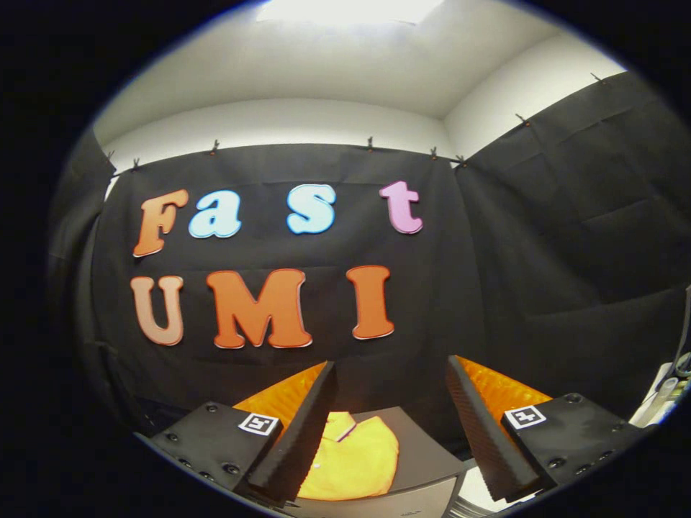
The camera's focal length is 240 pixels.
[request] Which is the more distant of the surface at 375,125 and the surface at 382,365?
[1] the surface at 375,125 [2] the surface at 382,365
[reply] [1]
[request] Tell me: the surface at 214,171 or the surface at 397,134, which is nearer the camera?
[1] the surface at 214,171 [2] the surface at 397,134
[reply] [1]
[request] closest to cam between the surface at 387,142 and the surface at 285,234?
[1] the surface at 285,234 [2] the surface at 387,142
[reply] [1]
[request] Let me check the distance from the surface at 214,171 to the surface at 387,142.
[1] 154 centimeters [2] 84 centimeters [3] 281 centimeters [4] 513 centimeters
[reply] [1]
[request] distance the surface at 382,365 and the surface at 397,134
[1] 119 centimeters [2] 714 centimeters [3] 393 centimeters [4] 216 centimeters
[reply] [4]
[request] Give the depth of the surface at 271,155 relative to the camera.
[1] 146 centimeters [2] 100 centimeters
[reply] [2]
